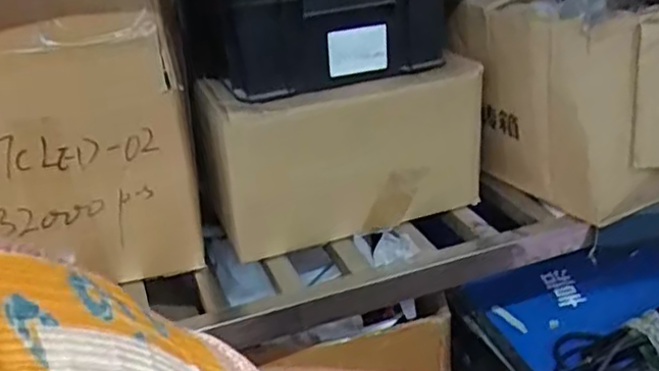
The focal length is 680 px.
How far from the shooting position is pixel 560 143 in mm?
816

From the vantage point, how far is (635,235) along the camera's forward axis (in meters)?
0.864

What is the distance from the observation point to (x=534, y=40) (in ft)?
2.525

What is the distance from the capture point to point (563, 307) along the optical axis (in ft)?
3.421

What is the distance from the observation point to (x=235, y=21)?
2.477 ft

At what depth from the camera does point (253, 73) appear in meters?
0.781

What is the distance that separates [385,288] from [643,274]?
54.1 centimetres

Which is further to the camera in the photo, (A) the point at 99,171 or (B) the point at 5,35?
(A) the point at 99,171

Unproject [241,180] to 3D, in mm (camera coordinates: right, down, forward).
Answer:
(-94, -5, 719)

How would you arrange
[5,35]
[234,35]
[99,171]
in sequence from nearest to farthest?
[5,35]
[99,171]
[234,35]

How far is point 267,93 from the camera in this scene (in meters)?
0.767

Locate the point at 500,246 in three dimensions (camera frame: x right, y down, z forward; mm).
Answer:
(204, 72, 806)

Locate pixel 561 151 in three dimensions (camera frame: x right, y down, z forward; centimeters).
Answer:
(28.1, -4.1, 81.8)

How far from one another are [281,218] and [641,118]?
1.388ft

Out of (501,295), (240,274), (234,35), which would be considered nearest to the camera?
(234,35)

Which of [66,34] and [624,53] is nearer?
[66,34]

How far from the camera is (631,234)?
0.861 metres

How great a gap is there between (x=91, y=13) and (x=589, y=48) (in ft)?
1.715

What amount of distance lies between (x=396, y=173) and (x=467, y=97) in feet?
0.402

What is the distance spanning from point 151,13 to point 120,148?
0.448 feet

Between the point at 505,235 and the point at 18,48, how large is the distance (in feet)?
1.842

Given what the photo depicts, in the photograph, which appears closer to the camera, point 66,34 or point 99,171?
point 66,34

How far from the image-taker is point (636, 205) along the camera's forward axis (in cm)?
82.7
